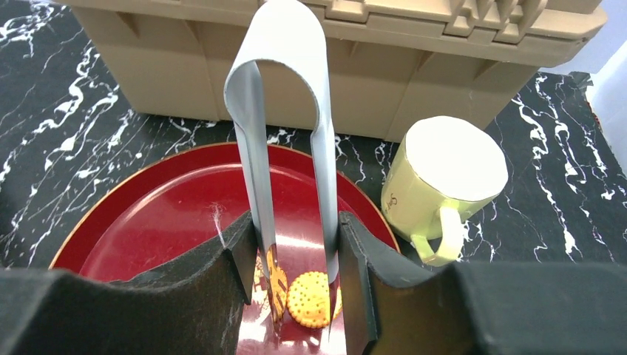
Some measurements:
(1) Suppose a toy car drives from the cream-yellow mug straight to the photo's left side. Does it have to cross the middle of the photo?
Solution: yes
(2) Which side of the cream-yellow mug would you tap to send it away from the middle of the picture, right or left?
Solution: left
